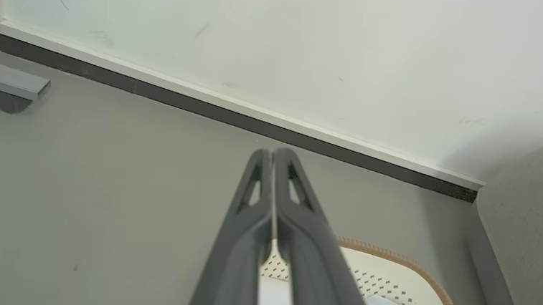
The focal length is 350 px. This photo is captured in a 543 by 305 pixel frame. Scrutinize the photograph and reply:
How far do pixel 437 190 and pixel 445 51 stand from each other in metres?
0.38

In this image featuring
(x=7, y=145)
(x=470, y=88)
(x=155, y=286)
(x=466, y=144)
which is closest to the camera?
(x=155, y=286)

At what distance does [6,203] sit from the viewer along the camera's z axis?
19.80 inches

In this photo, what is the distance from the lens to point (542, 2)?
0.55 metres

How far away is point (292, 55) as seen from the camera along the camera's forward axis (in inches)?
25.69

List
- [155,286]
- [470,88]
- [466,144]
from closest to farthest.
[155,286]
[470,88]
[466,144]

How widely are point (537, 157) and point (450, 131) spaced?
0.17m

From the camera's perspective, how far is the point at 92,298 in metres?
0.47

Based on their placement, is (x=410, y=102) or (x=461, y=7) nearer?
(x=461, y=7)

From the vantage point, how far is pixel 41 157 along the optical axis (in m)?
0.57

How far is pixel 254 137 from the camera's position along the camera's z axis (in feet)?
2.56

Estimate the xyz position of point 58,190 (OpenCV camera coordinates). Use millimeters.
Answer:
(-334, 59, 544)

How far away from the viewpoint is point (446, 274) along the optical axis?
2.321 feet

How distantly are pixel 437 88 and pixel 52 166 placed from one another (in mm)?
707

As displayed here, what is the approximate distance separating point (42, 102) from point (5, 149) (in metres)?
0.12

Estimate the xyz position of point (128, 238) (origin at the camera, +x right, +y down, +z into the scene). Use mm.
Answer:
(-216, 130, 533)

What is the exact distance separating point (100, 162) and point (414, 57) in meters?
0.59

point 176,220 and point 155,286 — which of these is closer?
point 155,286

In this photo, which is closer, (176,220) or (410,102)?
(176,220)

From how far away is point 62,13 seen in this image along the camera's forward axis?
627 millimetres

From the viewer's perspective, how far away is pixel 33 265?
1.521 ft

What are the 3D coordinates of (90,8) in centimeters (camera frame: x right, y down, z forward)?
(-33.0, -26.5, 61.4)

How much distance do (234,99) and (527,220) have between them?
0.57 m
